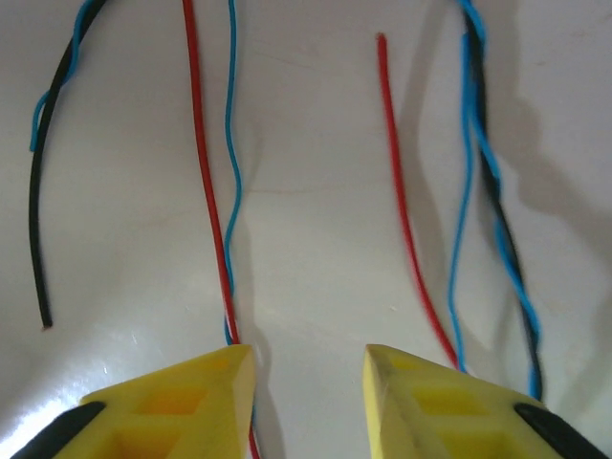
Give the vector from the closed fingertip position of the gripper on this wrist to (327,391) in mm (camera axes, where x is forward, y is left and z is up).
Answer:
(57, -8, -32)

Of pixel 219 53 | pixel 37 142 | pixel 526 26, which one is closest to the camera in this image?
pixel 526 26

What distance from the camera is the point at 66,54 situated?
14.4 centimetres

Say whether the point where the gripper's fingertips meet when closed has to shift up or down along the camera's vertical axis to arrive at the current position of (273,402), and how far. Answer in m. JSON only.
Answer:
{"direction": "down", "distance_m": 0.039}

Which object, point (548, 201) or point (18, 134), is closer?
point (548, 201)

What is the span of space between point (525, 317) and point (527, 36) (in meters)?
0.09

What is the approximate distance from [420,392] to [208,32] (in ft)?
0.43

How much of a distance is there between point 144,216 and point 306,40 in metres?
0.09

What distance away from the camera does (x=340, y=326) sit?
0.475 feet

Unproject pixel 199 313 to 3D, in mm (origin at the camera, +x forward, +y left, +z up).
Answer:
(156, 44, -35)

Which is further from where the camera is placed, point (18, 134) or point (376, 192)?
point (18, 134)

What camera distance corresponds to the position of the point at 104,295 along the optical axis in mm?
164

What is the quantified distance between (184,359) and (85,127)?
0.10 meters

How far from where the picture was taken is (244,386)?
81mm

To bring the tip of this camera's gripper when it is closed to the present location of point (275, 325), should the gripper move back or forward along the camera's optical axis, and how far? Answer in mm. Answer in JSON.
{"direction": "forward", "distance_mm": 56}

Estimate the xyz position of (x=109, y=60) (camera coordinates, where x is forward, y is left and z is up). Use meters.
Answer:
(0.143, 0.075, 0.065)

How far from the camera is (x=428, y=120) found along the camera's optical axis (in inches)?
4.90

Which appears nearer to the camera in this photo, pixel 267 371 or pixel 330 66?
pixel 330 66

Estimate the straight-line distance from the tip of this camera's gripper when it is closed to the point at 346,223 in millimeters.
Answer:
57

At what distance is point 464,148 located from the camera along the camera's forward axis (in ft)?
0.41

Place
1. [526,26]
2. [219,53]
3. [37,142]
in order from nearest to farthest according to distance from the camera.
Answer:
[526,26]
[219,53]
[37,142]

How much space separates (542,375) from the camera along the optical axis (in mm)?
132

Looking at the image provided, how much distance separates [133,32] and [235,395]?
5.29 inches

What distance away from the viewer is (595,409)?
132 mm

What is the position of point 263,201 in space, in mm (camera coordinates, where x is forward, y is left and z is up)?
(141, 15, 11)

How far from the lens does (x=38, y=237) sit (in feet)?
0.54
